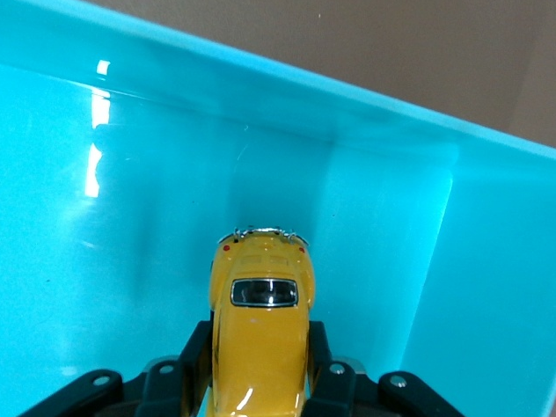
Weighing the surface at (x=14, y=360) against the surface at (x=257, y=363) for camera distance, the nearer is the surface at (x=257, y=363).
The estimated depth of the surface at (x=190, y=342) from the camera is 14.0cm.
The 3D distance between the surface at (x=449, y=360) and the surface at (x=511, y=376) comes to 4.3cm.
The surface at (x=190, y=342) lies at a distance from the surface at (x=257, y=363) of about 3.2cm.
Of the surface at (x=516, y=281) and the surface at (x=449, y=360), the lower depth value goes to the surface at (x=516, y=281).
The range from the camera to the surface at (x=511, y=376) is 19.6cm.
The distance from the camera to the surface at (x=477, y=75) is 23.9cm.
